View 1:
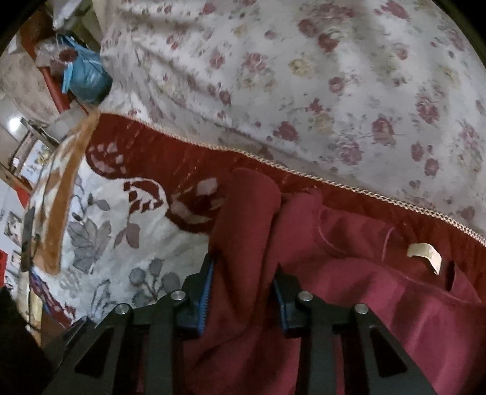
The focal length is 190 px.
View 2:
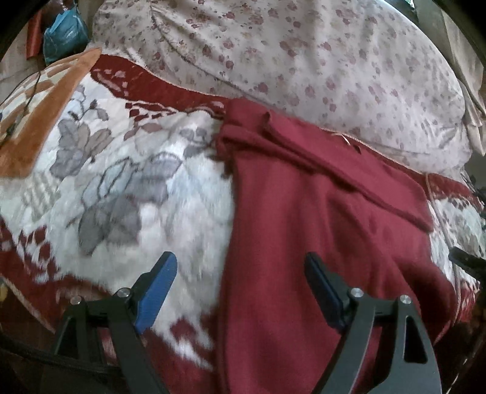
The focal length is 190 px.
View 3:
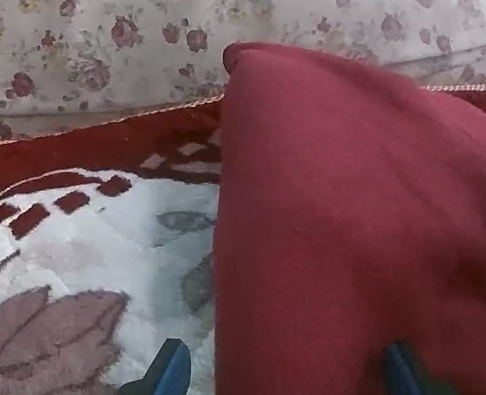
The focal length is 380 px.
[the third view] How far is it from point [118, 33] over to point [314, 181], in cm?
approximately 27.0 cm

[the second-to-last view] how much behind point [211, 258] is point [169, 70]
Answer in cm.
approximately 19.7 cm

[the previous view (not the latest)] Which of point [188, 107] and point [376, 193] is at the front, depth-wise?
point [376, 193]

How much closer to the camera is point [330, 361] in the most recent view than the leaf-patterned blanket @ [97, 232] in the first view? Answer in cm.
18.3 cm

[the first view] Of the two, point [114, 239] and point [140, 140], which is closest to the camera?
point [114, 239]

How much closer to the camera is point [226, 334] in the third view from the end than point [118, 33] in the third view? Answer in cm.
21.7 cm

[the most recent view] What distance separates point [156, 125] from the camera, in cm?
approximately 32.3 cm

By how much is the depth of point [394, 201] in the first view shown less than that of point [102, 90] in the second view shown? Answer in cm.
6.2 cm

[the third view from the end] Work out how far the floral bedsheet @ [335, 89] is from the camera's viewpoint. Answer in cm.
approximately 15.4 cm

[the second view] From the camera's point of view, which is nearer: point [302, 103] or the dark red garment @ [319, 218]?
the dark red garment @ [319, 218]

